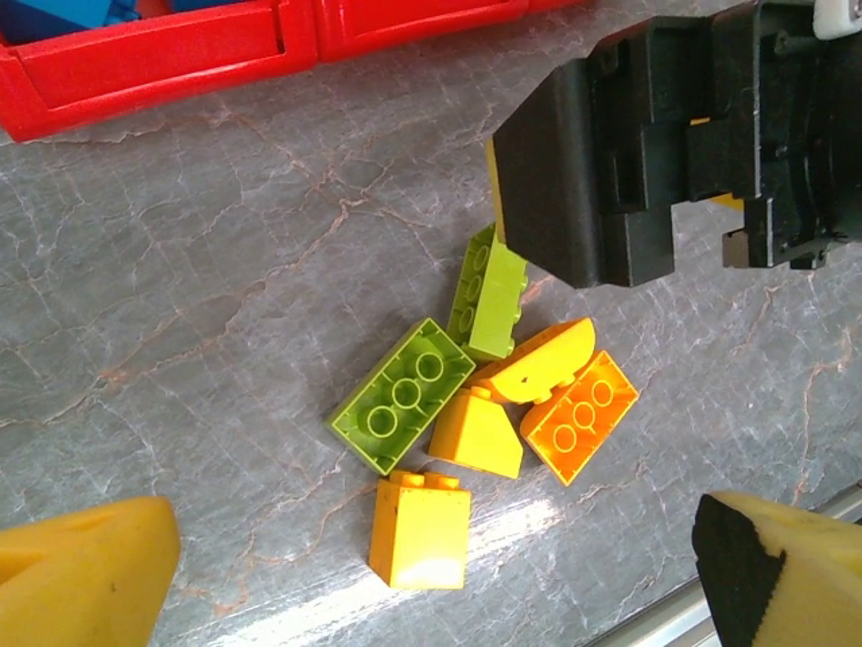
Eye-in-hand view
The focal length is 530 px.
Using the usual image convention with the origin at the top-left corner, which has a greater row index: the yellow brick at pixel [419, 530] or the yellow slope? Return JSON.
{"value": "the yellow brick"}
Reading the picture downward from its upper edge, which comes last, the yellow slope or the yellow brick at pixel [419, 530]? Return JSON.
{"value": "the yellow brick"}
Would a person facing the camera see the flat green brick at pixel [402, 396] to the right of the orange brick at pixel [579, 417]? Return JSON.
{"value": "yes"}
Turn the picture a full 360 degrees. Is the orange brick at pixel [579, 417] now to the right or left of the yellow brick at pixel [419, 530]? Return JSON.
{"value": "right"}
